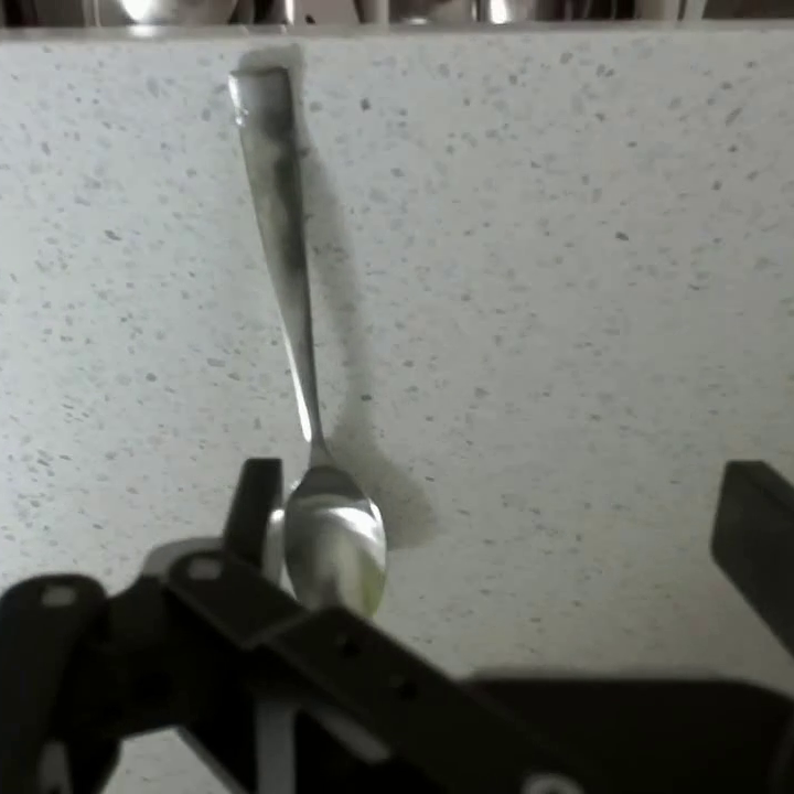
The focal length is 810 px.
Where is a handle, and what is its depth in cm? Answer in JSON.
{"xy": [261, 95], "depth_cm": 23.5}
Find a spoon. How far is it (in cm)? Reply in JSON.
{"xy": [334, 533], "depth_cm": 28.9}
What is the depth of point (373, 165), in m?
0.246
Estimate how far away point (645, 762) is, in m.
0.083
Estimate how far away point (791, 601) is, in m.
0.133
